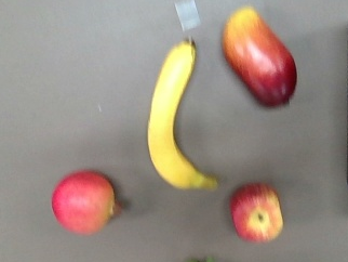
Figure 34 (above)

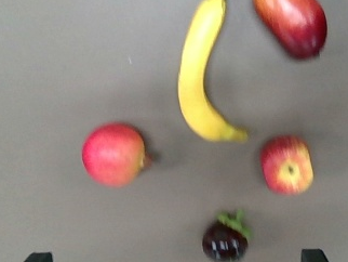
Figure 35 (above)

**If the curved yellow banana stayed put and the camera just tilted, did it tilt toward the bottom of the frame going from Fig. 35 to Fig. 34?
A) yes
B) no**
B) no

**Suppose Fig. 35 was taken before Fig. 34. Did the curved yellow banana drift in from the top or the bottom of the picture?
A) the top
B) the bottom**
A) the top

